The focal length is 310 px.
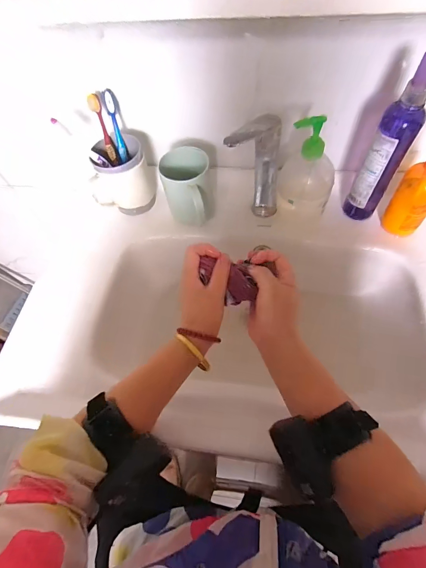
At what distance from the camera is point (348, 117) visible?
0.479 m

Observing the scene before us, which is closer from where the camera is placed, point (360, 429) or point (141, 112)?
point (360, 429)

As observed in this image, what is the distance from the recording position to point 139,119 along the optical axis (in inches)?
21.28

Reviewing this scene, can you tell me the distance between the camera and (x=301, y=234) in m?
0.522

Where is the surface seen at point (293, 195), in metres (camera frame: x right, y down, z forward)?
(0.132, -0.143, 0.500)

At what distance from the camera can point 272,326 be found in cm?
35.0

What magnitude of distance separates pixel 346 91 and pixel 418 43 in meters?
0.093

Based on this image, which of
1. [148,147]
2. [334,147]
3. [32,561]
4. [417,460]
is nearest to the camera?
[32,561]

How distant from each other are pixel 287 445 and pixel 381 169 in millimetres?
375

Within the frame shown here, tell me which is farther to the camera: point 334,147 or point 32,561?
point 334,147

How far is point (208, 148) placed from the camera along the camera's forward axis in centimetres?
55.8

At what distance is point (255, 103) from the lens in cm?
48.3

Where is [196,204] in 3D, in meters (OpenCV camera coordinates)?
(-0.025, -0.120, 0.467)

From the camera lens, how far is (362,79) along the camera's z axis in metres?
0.437

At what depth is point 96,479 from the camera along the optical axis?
0.943 feet

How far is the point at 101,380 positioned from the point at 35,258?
0.761 metres

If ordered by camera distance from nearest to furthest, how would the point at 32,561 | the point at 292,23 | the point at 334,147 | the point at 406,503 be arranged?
the point at 32,561
the point at 406,503
the point at 292,23
the point at 334,147

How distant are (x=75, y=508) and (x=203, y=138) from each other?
0.553m

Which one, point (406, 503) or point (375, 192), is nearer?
point (406, 503)

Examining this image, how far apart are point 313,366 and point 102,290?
33.9cm

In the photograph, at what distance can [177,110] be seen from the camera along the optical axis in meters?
0.528

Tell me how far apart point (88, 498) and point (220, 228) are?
42.1 centimetres

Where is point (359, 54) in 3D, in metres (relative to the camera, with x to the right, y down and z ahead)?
(0.198, -0.309, 0.414)
